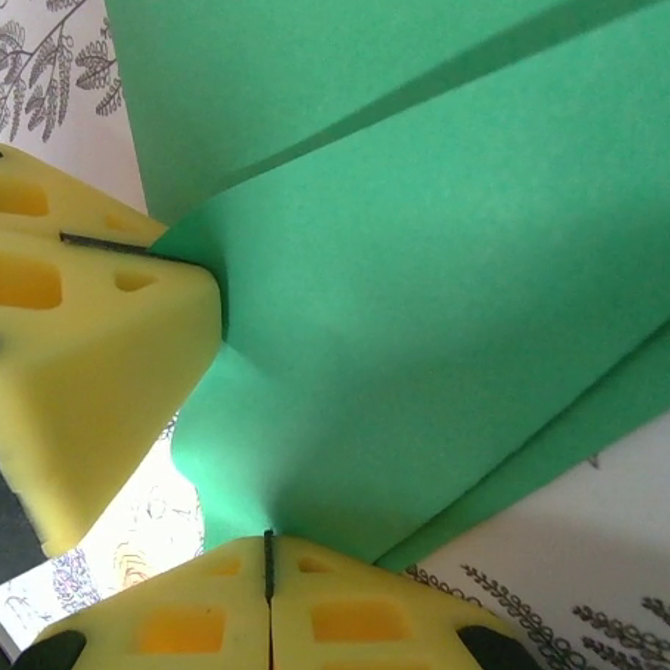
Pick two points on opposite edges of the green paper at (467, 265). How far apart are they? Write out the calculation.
Real span ≈ 3.4 cm
Opposite edges: (402, 112), (538, 429)
Span in the image = √((538 - 402)² + (429 - 112)²) = 345 px
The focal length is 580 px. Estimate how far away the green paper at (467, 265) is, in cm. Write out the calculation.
Distance from the camera = focal length × real span / span in the image = 580 × 3.4 / 345 = 5.7 cm
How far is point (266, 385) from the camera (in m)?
0.082
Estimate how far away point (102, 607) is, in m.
0.068
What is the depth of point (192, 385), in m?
0.085
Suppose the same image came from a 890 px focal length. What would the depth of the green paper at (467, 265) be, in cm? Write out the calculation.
Distance from the camera = focal length × real span / span in the image = 890 × 3.4 / 345 = 8.8 cm
